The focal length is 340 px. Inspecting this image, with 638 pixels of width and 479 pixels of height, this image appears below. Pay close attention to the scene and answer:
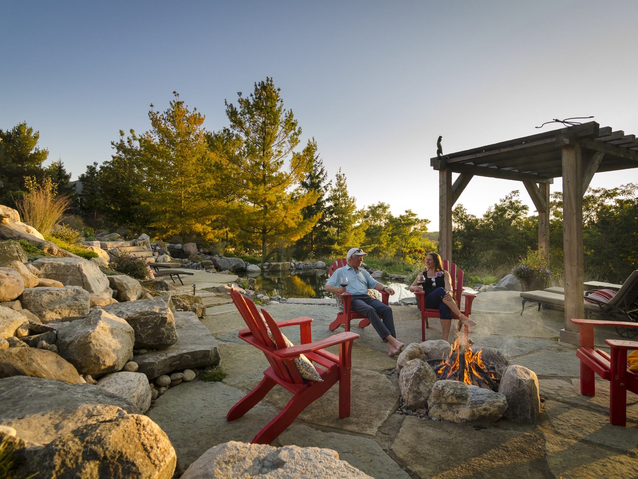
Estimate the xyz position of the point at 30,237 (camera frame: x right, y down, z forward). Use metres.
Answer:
(-4.21, -0.03, 4.87)

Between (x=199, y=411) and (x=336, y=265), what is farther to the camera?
(x=336, y=265)

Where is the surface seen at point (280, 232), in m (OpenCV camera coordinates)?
(-1.85, -0.31, 16.14)

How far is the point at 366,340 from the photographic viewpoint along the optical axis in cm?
391

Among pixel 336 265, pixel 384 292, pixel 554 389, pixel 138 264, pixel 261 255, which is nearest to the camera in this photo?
pixel 554 389

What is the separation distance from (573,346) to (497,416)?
238cm

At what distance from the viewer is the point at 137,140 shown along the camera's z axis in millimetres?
17253

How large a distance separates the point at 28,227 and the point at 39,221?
60.9 inches

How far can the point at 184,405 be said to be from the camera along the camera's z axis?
7.48ft

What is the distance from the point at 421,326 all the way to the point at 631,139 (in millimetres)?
3561

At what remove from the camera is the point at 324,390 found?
6.91 ft

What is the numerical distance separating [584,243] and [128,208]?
1972 cm

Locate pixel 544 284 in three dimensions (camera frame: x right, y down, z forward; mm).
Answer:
(4464, 900, 6845)

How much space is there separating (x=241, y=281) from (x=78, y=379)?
25.8 ft

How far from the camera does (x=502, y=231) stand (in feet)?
42.3

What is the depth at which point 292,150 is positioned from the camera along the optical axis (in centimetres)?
1565

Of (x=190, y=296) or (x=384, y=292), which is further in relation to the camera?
(x=190, y=296)

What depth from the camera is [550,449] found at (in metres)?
1.81

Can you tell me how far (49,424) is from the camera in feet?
4.42

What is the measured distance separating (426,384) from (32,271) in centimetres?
402

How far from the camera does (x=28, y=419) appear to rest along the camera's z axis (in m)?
1.35

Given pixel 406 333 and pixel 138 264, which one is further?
pixel 138 264

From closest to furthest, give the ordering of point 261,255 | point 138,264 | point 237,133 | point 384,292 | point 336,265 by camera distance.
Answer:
point 384,292
point 336,265
point 138,264
point 237,133
point 261,255
